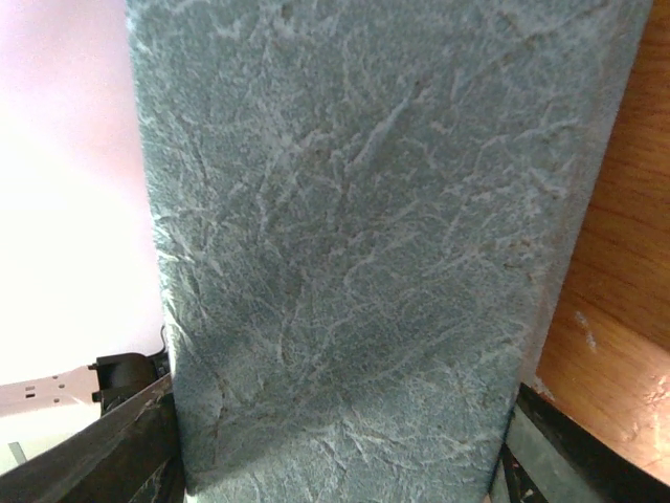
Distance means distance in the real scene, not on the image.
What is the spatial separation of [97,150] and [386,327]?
1.739 feet

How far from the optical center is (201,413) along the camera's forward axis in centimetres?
7.5

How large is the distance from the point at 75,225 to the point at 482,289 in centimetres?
58.2

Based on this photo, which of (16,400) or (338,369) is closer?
(338,369)

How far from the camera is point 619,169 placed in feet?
0.288

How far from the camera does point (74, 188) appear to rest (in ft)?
1.649

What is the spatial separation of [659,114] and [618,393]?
65 mm

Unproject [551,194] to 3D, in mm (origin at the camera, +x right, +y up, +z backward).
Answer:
(35, 9, -66)

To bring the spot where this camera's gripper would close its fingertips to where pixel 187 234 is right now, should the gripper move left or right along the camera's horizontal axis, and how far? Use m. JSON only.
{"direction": "left", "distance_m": 0.026}

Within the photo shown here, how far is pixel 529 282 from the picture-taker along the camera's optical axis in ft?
0.231

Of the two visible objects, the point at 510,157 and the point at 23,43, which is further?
the point at 23,43

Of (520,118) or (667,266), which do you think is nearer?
(520,118)

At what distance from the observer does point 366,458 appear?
0.080m

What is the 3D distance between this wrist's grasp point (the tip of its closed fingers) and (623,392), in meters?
0.069

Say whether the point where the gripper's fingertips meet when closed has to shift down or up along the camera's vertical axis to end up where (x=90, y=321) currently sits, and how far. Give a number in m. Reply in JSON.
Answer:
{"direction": "down", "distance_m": 0.078}

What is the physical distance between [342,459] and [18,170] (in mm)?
572

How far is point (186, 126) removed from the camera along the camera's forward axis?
0.063m

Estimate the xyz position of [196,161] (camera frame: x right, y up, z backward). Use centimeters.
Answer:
(-2.2, 1.4, -6.5)

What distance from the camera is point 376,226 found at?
0.067 meters

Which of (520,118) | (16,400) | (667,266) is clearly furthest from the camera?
(16,400)

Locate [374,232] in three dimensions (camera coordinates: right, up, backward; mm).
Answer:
(6, 3, -67)

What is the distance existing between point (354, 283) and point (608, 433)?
0.087 m

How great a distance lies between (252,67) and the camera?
0.059m

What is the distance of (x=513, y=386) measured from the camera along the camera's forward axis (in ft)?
0.244

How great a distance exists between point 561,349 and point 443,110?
8.2 centimetres

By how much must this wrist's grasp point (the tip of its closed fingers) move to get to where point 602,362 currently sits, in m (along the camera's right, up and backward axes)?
(0.066, 0.004, -0.006)

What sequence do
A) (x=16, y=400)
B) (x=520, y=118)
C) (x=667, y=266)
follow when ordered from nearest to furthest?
(x=520, y=118)
(x=667, y=266)
(x=16, y=400)
